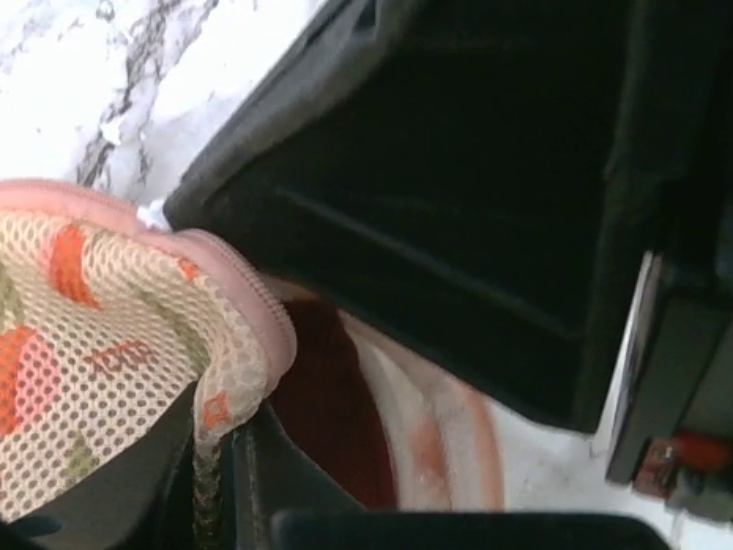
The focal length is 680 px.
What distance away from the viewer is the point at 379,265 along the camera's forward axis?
0.106 m

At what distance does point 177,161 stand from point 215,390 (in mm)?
128

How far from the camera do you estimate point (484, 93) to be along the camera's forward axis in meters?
0.073

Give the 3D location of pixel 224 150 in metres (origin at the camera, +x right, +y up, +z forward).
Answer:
(-0.022, 0.019, 0.103)

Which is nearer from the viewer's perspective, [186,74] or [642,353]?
[642,353]

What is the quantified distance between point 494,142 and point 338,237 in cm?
3.2

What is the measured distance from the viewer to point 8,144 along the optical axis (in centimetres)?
21.1

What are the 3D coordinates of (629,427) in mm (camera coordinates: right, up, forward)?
(27, -16, 77)

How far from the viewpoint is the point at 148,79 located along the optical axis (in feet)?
0.736

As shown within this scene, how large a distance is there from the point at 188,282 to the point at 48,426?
4.2 centimetres

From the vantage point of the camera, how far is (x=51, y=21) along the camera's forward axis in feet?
0.725

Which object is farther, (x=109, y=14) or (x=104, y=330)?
(x=109, y=14)

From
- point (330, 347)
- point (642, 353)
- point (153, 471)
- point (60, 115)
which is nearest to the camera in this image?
point (642, 353)

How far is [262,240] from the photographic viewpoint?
0.370 ft

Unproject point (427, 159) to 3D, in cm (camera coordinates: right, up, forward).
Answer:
(0.7, 1.4, 8.5)

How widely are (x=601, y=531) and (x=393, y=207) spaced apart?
63 mm

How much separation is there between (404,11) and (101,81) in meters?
0.192

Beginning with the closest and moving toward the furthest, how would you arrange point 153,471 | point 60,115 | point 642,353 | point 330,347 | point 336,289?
1. point 642,353
2. point 153,471
3. point 336,289
4. point 330,347
5. point 60,115

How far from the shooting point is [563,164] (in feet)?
0.255

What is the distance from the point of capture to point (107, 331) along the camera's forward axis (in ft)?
0.405

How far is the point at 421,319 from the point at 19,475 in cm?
8.2

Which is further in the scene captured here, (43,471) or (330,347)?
(330,347)

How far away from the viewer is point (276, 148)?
0.093 meters
